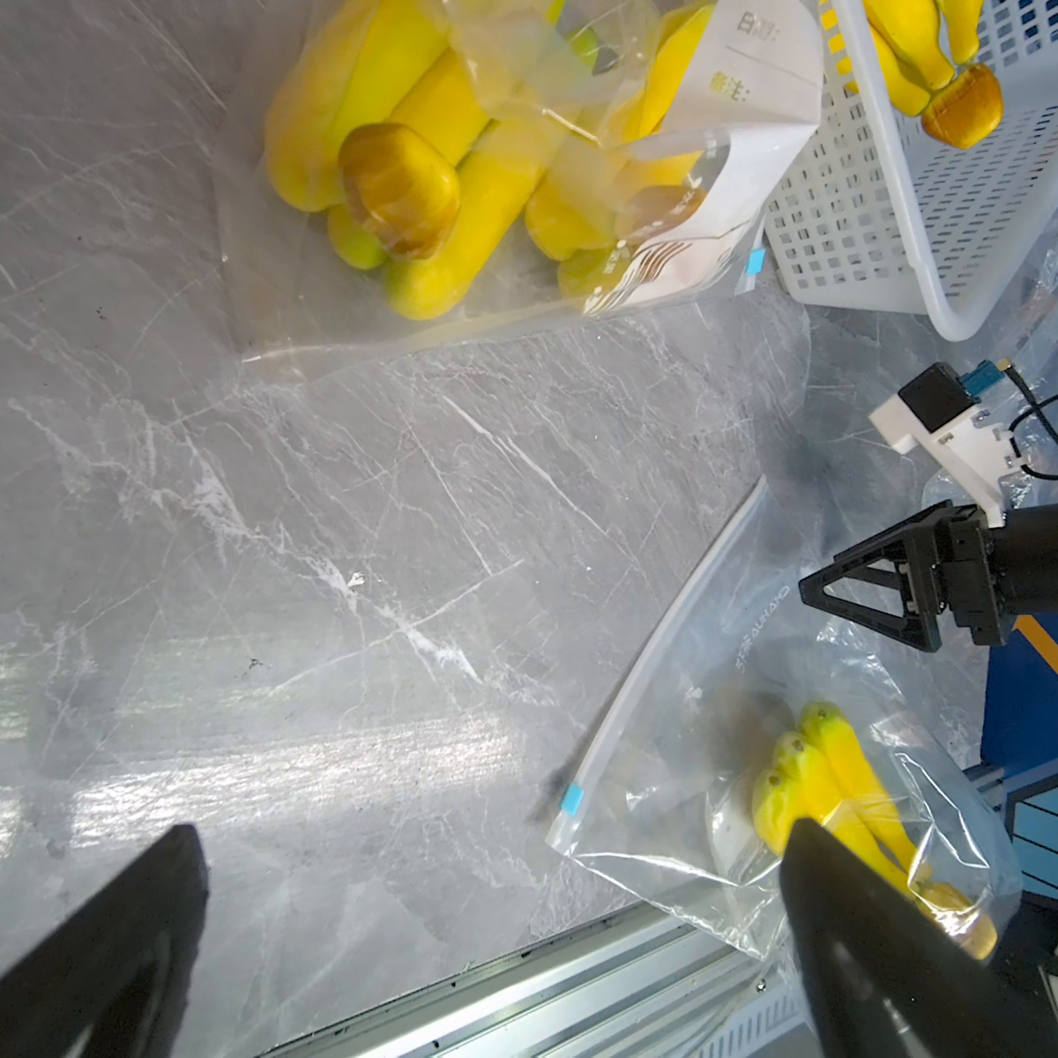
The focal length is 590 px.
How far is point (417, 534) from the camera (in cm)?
28.4
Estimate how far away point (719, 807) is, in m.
0.416
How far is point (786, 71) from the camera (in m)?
0.186
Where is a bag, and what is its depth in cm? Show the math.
Position in the image: (555, 185)
Edge pixels: (215, 188), (772, 188)
Size in pixels = 772 - 215 = 557 px
Physical size ~ 20.9 cm
Depth = focal length * physical size / size in pixels = 590 * 20.9 / 557 = 22.1 cm
